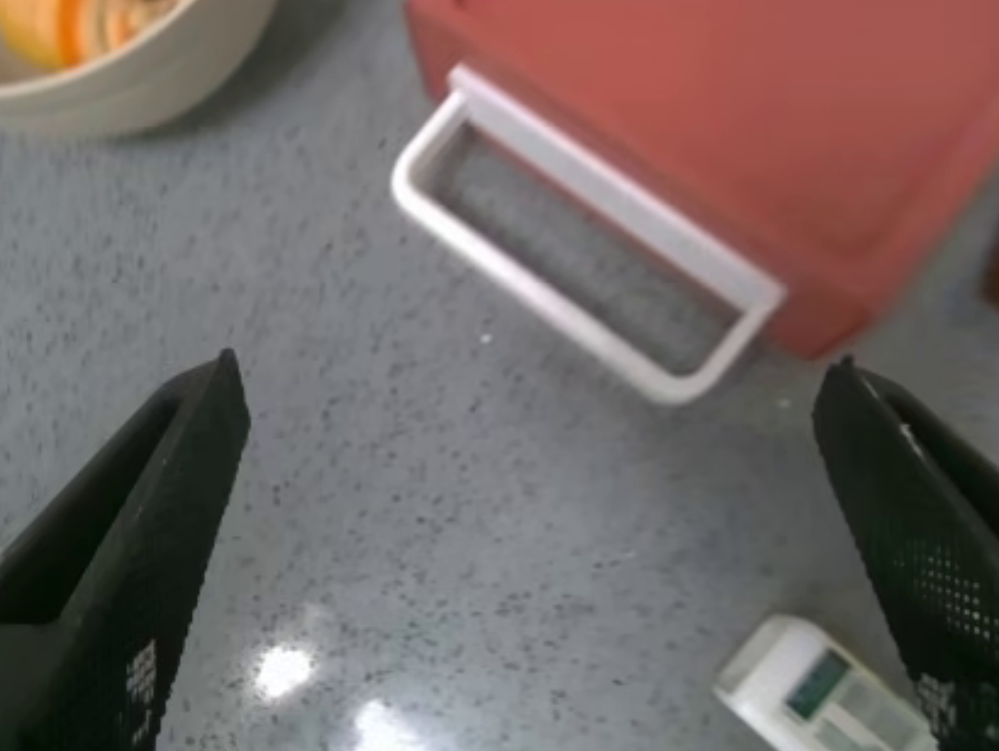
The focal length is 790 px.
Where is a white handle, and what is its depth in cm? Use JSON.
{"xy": [478, 103], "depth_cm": 30.3}
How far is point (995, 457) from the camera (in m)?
0.311
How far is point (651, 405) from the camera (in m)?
0.328
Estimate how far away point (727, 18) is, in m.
0.274
